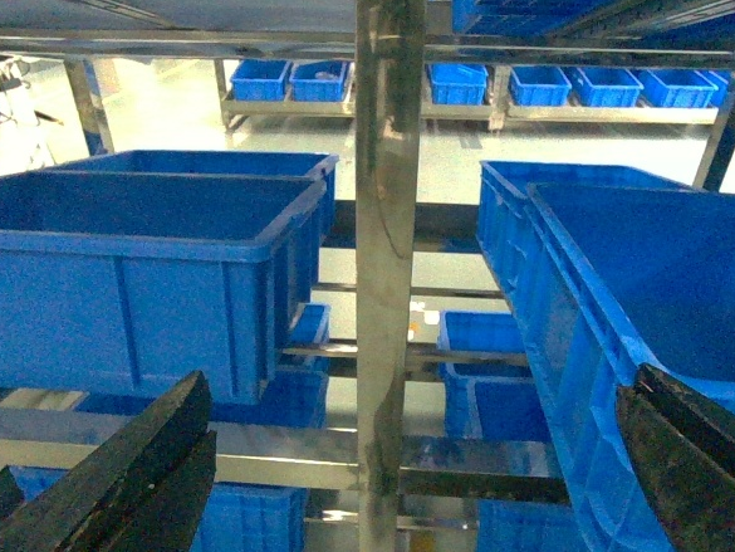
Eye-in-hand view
What side-to-side motion aligns the claw with the blue box seen at <118, 282>?
Left by 23.1 centimeters.
How far is it, along the gripper's heading, from the fingertips to the blue box seen at <118, 282>?
29.9 centimeters.
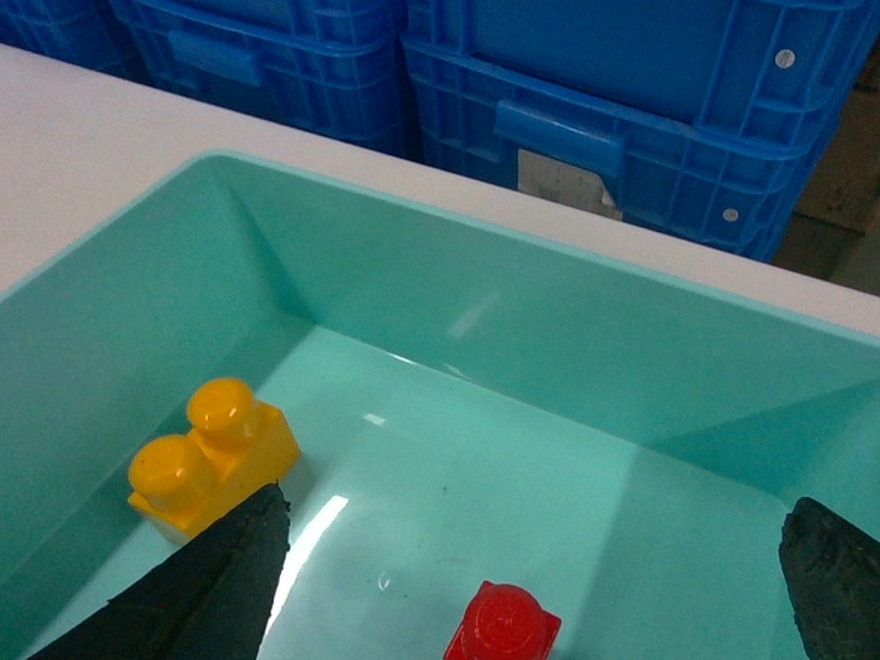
What side-to-side motion aligns the claw with the red block?
Left by 0.3 centimeters.
How far is it, along the gripper's heading, from the fingertips to the red block?
4.2 centimeters.
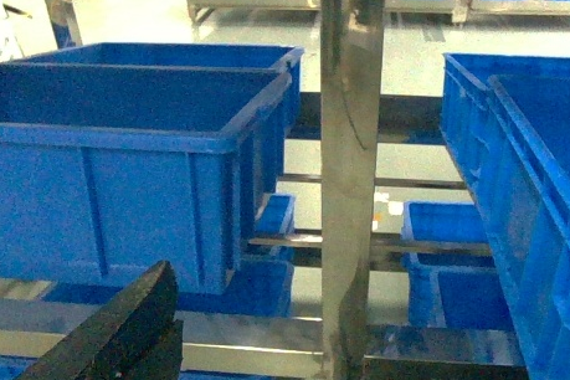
What side-to-side motion aligns the claw with the blue box seen at <80, 173>?
Left by 24.0 centimeters.
How far is it, along the gripper's heading, from the fingertips to the blue box seen at <80, 173>?
30.4 centimeters.
